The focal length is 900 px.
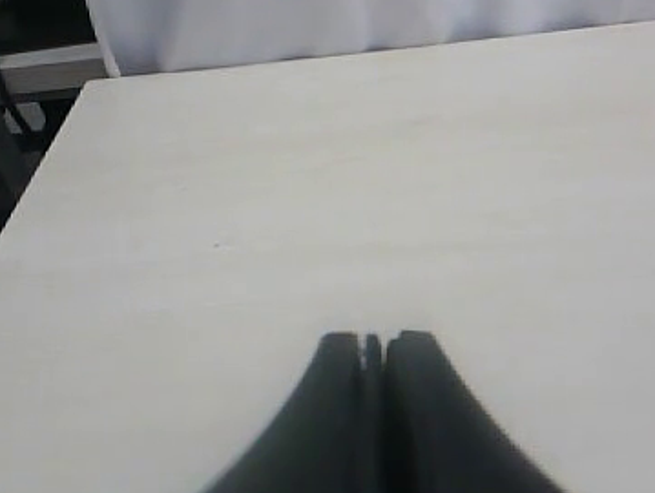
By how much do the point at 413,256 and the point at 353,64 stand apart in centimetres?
21.9

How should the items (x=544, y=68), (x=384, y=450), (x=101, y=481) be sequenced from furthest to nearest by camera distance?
1. (x=544, y=68)
2. (x=101, y=481)
3. (x=384, y=450)

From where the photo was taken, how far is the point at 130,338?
39.8 centimetres

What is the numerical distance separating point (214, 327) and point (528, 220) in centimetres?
15.8

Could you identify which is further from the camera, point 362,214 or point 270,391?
point 362,214

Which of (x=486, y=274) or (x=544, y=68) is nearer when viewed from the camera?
(x=486, y=274)

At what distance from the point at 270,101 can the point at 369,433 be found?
1.595 feet

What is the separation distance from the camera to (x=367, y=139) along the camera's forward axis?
0.513 m

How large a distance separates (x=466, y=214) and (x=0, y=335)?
22.1cm

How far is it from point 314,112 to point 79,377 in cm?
23.2

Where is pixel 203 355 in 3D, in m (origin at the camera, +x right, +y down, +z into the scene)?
(-0.051, 0.045, 0.383)

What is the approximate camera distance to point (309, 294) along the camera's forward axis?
40.6 cm

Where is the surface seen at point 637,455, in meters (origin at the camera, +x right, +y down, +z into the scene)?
(0.108, 0.073, 0.312)

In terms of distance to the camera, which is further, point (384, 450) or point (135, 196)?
point (135, 196)

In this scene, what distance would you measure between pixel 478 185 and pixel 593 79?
138 mm

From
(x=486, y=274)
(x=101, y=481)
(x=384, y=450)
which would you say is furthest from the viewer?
(x=486, y=274)

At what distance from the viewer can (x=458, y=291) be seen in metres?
0.396

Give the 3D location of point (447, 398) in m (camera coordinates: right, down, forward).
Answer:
(0.013, 0.016, 0.096)

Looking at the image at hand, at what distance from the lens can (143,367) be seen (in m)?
0.382

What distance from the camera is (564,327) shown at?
0.368 meters

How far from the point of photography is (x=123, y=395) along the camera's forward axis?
371 millimetres

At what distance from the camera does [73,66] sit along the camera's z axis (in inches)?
20.31

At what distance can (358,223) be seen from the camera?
1.463 ft
